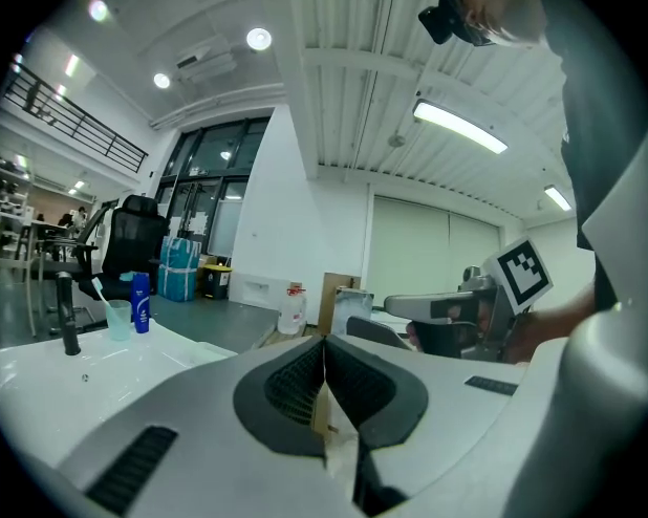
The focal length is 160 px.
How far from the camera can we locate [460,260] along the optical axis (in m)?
2.657

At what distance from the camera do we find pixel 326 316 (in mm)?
2431

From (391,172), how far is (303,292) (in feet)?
8.228

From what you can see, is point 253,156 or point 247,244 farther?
point 253,156

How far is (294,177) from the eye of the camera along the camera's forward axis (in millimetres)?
2641

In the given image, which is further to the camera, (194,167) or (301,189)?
(194,167)

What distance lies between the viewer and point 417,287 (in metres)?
2.607

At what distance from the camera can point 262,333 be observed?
1.472 metres

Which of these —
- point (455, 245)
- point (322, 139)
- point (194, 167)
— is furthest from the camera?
point (194, 167)

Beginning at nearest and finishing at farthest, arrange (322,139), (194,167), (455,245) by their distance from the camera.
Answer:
(322,139), (455,245), (194,167)

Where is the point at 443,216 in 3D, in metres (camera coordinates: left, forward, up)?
(-2.412, 2.720, 0.859)

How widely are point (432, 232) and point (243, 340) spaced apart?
3.410 metres

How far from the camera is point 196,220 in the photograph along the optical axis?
2.877 m

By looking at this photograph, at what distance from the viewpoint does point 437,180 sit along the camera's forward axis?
237.0cm

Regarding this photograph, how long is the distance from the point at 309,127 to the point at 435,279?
3.176m

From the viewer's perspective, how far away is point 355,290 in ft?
6.800

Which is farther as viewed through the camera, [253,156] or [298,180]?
[253,156]

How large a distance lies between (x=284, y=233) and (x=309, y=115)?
68.23 inches

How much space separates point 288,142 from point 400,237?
284.1 centimetres

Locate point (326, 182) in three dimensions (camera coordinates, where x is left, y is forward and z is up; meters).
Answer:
(-0.049, 2.632, 1.346)

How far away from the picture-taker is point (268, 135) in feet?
8.913

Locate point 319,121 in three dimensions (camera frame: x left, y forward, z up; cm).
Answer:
(5.2, 161.4, 173.8)

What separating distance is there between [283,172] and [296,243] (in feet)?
4.531
